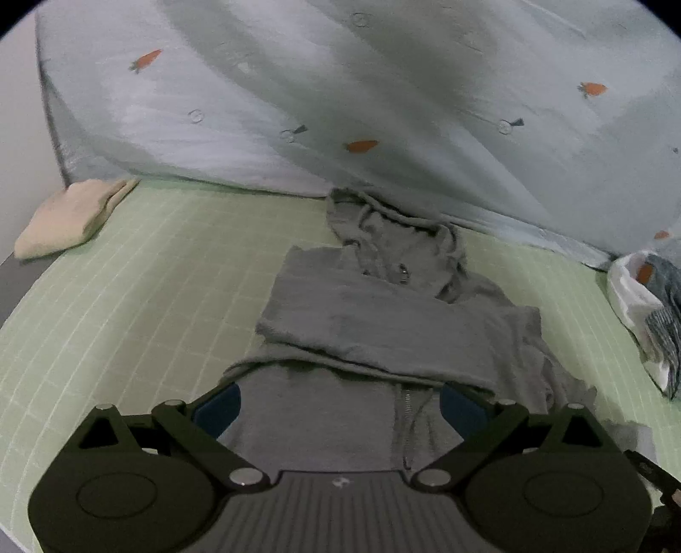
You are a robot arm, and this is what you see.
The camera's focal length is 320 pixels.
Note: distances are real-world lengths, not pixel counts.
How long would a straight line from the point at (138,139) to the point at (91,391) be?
491 mm.
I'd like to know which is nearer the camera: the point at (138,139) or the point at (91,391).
The point at (91,391).
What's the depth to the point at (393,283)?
407 mm.
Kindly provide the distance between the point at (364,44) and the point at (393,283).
377 mm.
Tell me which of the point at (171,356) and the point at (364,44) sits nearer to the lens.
The point at (171,356).
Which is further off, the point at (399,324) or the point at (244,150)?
The point at (244,150).
